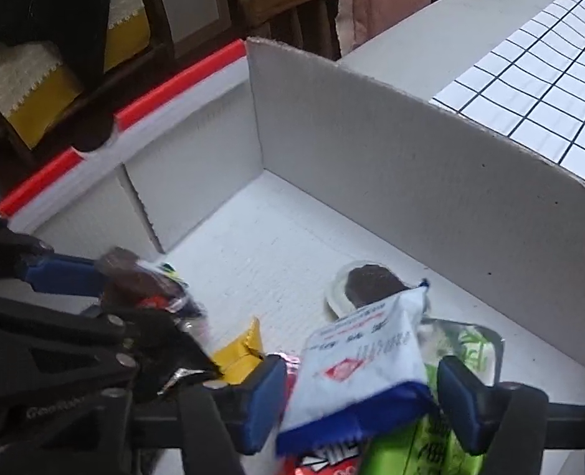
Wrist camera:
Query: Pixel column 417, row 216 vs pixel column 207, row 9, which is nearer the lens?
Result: pixel column 417, row 216
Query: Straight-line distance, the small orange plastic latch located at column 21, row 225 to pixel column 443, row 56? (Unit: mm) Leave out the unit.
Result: Not found
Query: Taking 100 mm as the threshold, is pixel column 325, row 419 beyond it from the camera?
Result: Yes
